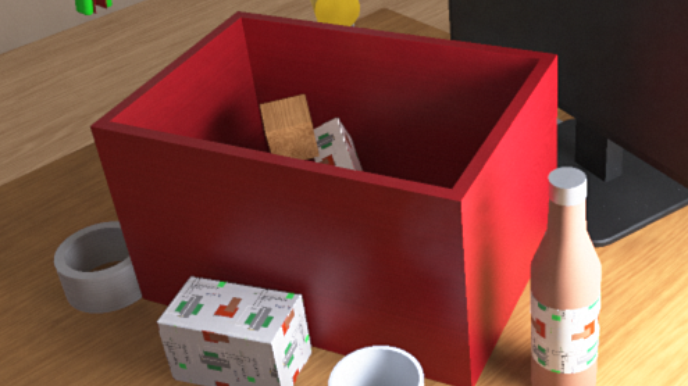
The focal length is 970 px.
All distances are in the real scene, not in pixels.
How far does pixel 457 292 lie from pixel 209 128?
15.34 inches

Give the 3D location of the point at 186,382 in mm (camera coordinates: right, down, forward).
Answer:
(-151, 183, 960)

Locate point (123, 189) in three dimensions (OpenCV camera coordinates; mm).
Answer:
(-217, -4, 974)

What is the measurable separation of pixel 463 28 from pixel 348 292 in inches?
19.54

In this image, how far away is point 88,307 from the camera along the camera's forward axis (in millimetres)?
1057

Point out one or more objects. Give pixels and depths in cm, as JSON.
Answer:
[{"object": "bottle", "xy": [564, 296], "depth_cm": 80.3}, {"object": "monitor", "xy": [646, 4], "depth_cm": 93.3}, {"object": "cube", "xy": [289, 128], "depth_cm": 101.2}]

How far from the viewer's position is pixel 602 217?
1.07m

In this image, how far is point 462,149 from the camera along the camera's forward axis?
1065 mm

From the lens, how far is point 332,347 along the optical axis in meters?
0.96

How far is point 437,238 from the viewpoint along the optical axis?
812mm

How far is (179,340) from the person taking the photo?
92.4 centimetres

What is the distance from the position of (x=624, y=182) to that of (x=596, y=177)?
33 mm

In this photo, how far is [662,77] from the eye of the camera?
3.123ft

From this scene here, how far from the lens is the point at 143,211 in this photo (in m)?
0.98
